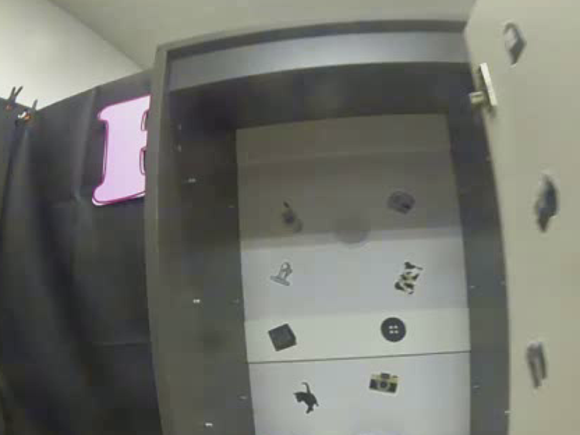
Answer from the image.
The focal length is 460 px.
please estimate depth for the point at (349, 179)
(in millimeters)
874
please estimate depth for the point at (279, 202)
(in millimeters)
885
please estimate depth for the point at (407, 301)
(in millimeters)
792
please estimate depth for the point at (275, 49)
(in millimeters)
673
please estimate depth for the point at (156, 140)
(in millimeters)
629
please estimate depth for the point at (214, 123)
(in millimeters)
826
